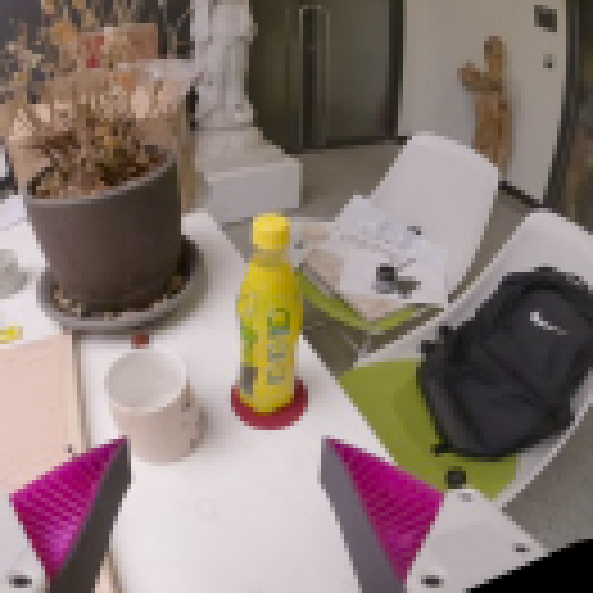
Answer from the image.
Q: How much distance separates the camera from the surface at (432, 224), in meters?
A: around 1.251 meters
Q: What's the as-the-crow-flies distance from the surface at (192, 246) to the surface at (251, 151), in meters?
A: around 1.788 meters
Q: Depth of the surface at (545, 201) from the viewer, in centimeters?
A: around 278.5 centimeters
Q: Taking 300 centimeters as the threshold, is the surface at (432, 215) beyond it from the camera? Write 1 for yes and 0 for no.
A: 0
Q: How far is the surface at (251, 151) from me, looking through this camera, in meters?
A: around 2.237 meters
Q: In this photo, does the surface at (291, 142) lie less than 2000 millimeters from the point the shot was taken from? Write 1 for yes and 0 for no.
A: 0
